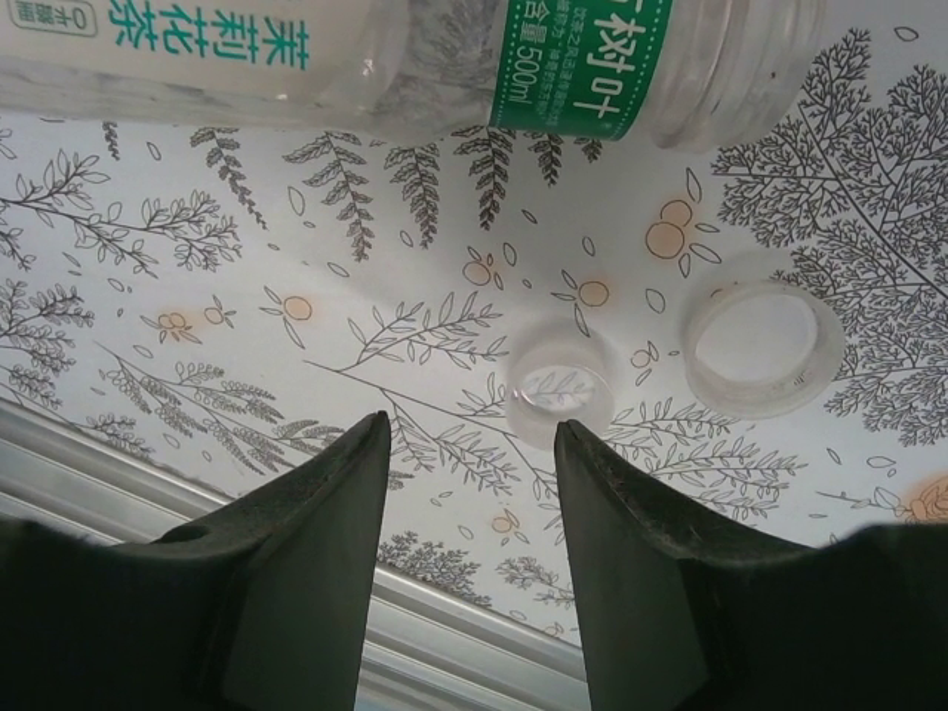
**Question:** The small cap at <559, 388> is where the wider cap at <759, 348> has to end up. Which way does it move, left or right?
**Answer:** left

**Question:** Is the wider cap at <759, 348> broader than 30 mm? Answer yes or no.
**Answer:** yes

